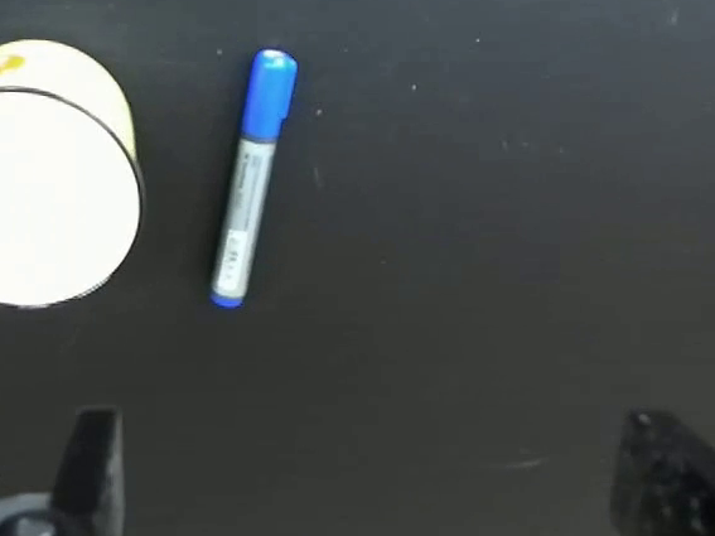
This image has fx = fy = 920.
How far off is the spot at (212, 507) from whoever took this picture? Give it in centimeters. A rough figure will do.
57 cm
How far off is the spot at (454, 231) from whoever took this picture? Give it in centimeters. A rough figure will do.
50 cm
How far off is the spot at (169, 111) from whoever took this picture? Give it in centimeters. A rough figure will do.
44 cm
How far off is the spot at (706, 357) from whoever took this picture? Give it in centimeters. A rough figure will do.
59 cm
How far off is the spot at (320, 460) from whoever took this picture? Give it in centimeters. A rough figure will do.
57 cm
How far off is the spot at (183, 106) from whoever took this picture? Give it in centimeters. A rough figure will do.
44 cm
